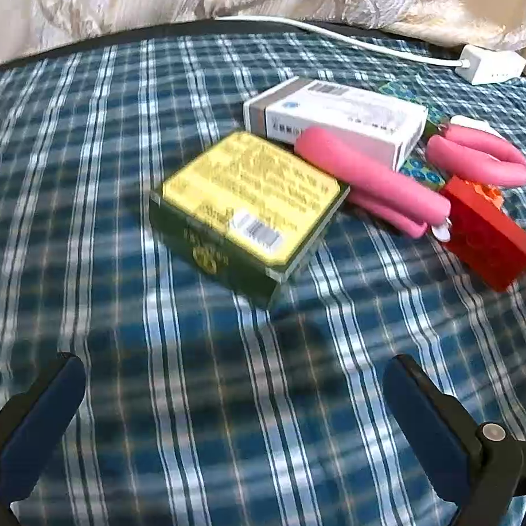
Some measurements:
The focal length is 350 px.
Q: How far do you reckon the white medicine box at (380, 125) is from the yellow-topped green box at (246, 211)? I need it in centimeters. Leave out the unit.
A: 9.5
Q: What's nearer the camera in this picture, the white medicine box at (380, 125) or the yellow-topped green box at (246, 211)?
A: yellow-topped green box
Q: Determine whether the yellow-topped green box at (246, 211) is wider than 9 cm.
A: no
